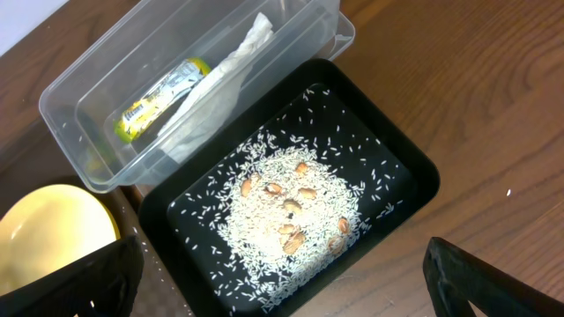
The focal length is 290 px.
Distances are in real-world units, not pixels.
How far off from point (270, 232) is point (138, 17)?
0.260 meters

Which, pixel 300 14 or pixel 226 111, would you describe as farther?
pixel 226 111

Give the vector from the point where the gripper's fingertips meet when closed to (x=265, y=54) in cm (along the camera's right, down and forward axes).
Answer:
(-1.3, -13.3, 17.6)

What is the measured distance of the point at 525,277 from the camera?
10.64 inches

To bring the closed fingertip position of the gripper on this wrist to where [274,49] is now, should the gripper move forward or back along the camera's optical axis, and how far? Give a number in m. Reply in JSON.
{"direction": "forward", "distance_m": 0.185}

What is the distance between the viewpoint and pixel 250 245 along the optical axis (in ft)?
1.039

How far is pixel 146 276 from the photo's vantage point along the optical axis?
33.2cm

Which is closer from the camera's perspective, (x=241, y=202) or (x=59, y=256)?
(x=241, y=202)

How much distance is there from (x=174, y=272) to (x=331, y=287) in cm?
16.8

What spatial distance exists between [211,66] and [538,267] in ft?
1.341

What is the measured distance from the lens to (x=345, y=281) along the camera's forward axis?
297 mm

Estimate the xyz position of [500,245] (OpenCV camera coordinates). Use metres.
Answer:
(0.217, 0.087, 0.279)

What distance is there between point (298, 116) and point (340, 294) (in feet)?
0.652

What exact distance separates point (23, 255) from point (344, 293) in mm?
403

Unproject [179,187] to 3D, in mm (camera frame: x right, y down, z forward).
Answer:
(-117, 36, 333)

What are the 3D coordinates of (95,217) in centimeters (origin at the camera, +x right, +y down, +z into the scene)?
(-22.8, 7.5, 35.2)

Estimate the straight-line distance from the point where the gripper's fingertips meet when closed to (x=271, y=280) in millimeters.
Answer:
233

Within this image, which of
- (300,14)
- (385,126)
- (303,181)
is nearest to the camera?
(300,14)

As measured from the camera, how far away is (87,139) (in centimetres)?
29.8

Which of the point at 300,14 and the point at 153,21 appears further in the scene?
the point at 153,21

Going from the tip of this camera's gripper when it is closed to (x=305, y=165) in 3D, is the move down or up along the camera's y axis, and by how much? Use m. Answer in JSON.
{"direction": "up", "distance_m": 0.025}

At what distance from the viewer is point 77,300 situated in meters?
0.066

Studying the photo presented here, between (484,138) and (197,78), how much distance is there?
0.324 meters

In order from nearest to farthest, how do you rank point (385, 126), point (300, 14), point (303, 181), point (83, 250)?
point (300, 14) < point (385, 126) < point (303, 181) < point (83, 250)

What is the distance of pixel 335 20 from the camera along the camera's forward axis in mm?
318

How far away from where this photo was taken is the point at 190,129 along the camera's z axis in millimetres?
292

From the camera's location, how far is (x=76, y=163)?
0.854 feet
